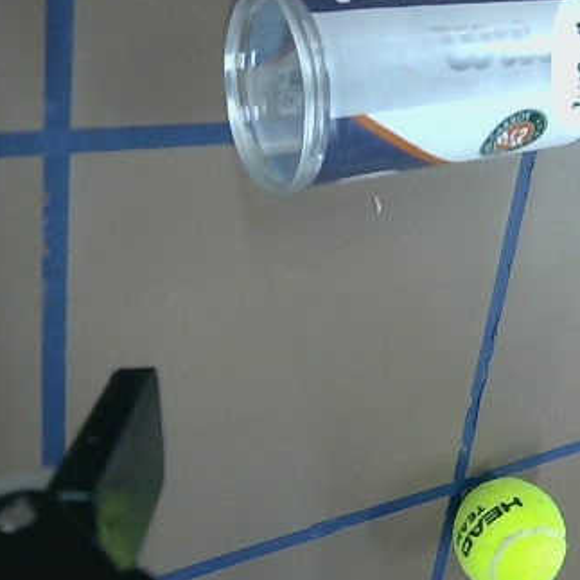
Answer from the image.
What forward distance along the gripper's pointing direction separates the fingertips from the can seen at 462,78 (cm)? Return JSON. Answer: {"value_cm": 16.4}
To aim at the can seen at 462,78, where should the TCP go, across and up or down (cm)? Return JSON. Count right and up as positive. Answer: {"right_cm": 2.6, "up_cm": 4.2}
